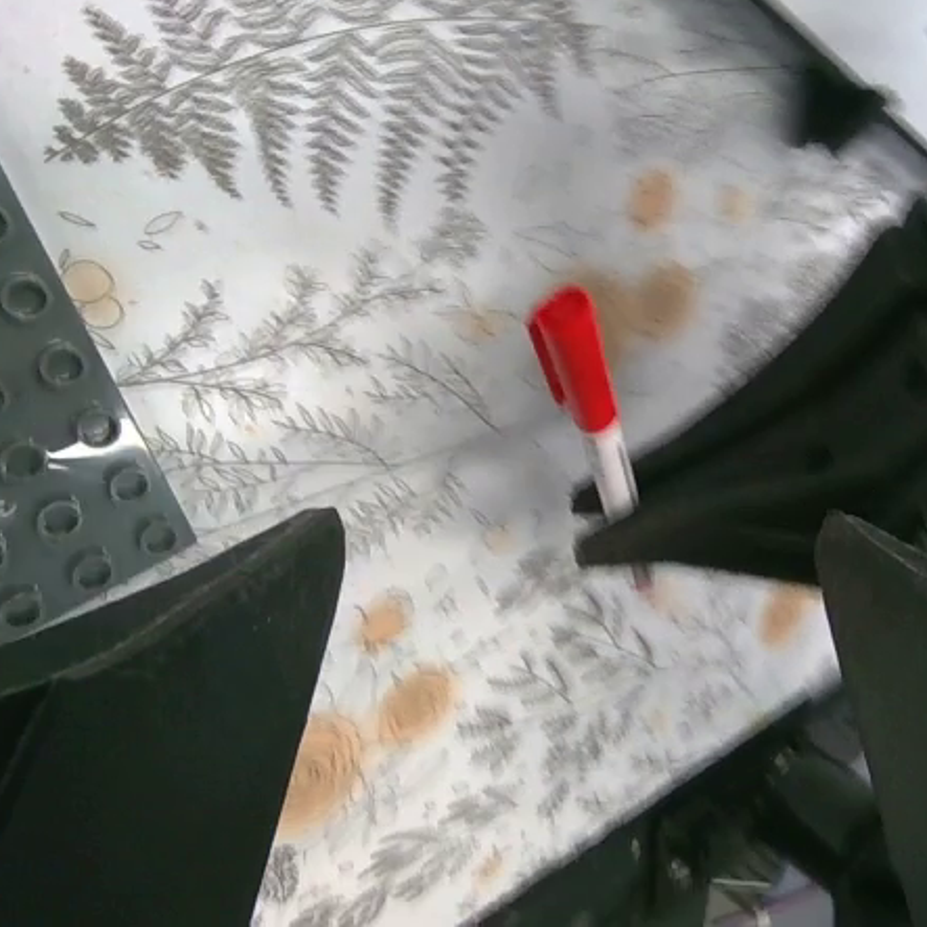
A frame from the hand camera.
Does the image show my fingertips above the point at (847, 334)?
No
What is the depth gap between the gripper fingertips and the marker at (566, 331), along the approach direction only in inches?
Approximately 1.7 inches
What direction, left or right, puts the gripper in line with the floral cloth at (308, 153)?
Left
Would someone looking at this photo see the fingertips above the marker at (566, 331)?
No
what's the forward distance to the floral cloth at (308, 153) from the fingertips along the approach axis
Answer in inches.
Approximately 4.3 inches
